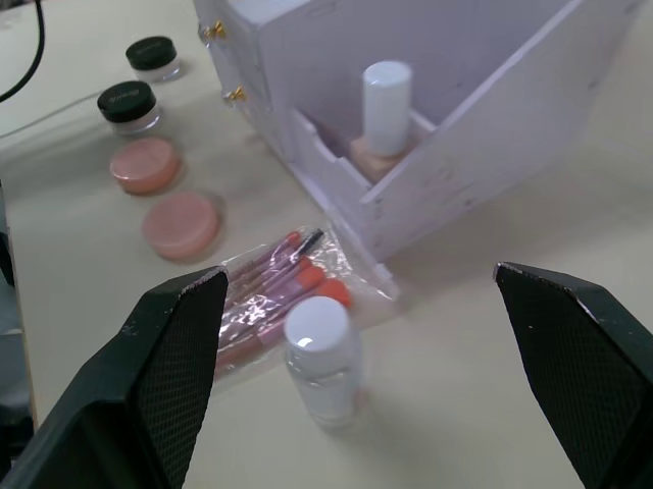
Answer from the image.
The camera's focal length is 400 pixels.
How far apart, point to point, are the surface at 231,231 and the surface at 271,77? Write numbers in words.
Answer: eleven centimetres
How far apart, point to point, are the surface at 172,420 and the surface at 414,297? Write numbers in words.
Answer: twenty centimetres
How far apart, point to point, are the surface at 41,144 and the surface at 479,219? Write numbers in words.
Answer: forty-one centimetres
